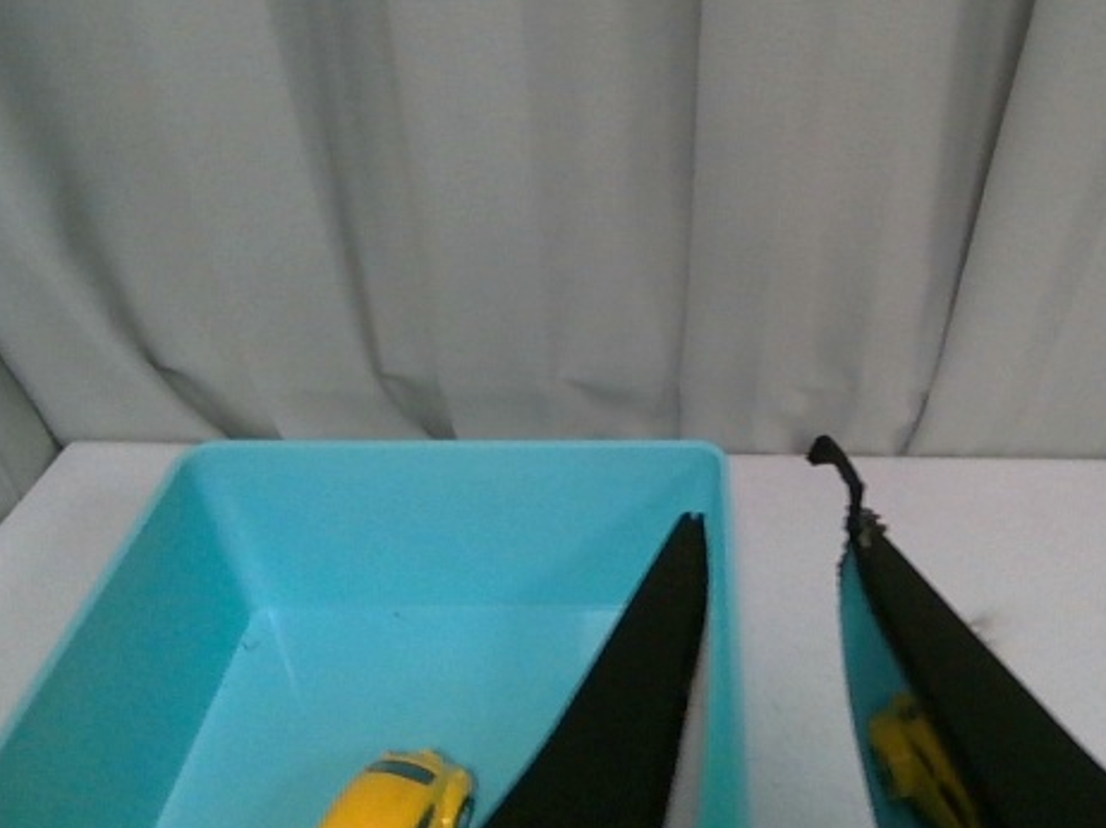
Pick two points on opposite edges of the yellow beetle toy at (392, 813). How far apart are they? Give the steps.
True span ≈ 5.5 cm
Edges: (326, 813), (470, 813)
Span in pixels = 470 − 326 = 144 px
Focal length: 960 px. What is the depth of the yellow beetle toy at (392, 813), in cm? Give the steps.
Depth = focal length × true span / span in pixels = 960 × 5.5 / 144 = 36.7 cm
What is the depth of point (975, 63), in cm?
41.2
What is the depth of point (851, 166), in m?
0.43
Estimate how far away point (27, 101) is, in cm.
41.9
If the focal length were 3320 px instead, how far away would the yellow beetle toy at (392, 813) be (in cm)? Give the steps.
Depth = focal length × true span / span in pixels = 3320 × 5.5 / 144 = 126.8 cm
